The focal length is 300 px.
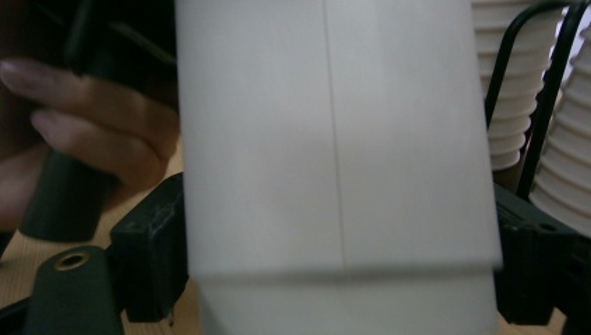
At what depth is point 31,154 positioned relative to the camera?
11.5 cm

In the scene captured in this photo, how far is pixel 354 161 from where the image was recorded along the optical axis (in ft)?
0.182

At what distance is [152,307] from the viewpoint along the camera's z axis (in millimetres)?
65

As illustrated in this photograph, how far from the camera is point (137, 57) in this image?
11.5 cm

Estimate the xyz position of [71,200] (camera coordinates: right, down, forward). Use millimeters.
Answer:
(-79, 12, 106)

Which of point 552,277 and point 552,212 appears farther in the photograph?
point 552,212

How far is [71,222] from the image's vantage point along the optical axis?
0.106m

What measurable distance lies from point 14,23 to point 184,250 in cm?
10.4

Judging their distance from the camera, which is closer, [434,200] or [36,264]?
[434,200]

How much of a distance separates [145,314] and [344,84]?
0.209 feet

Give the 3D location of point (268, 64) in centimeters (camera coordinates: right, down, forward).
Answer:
(-0.5, -2.0, 6.1)

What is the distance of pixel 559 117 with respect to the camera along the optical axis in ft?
0.560

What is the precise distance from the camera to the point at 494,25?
0.184m

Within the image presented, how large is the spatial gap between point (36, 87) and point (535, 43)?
0.253 metres

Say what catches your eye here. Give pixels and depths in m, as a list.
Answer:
- cup wall [335, 140]: 0.056 m

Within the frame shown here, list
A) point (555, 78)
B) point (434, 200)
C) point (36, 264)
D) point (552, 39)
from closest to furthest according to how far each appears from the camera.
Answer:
1. point (434, 200)
2. point (555, 78)
3. point (552, 39)
4. point (36, 264)

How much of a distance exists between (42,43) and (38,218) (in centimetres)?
6.4

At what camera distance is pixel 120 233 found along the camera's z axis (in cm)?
6.1
